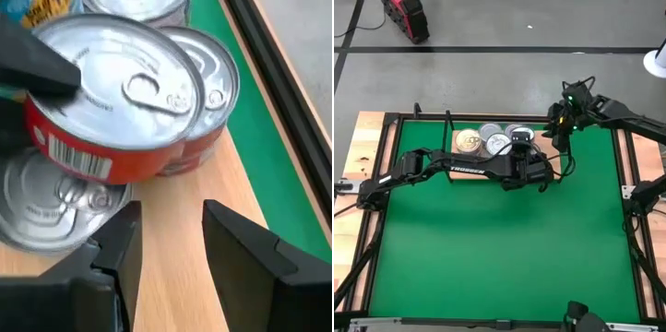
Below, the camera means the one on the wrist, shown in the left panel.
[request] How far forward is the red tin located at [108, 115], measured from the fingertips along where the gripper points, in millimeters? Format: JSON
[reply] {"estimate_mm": 31}
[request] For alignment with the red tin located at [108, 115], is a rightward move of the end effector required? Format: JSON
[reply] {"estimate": false}
